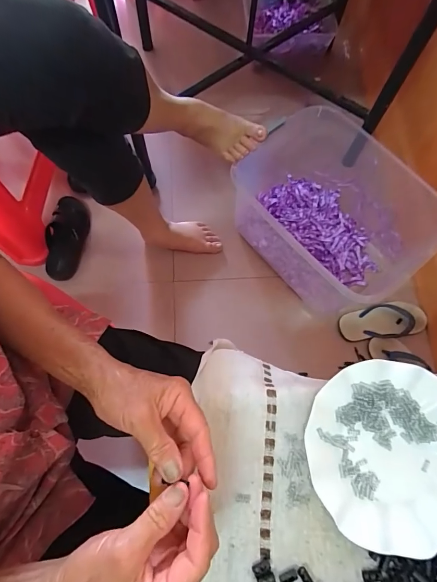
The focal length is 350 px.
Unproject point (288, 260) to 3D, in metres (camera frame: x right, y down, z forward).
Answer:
(0.192, -0.084, 0.953)

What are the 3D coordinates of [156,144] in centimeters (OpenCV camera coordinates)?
(-17.1, -40.3, 95.0)

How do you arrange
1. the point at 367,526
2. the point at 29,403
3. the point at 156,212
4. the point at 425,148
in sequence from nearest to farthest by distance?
the point at 367,526
the point at 29,403
the point at 156,212
the point at 425,148

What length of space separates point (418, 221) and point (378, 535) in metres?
0.898

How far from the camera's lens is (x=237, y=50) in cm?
99.1

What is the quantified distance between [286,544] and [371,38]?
1500mm

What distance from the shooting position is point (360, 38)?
120.4cm

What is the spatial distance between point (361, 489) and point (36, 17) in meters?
0.625

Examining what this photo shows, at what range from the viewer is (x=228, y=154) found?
2.563 feet

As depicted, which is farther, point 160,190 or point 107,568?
point 160,190

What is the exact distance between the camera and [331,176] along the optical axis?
1112mm

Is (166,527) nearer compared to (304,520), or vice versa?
(166,527)

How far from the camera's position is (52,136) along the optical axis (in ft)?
1.585

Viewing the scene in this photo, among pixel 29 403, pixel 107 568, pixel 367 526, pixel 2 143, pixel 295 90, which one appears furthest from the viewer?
pixel 2 143

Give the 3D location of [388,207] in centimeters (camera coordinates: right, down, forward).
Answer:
(50.9, -25.0, 103.9)

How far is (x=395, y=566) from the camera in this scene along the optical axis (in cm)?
34.4

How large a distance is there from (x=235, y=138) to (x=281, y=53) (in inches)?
22.56

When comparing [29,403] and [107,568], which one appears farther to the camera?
[29,403]

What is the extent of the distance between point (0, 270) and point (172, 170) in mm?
712

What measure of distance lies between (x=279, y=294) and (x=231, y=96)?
0.677 metres

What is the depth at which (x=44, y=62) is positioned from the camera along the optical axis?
0.417 metres

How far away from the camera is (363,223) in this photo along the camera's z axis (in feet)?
3.389

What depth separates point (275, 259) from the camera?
3.152 ft
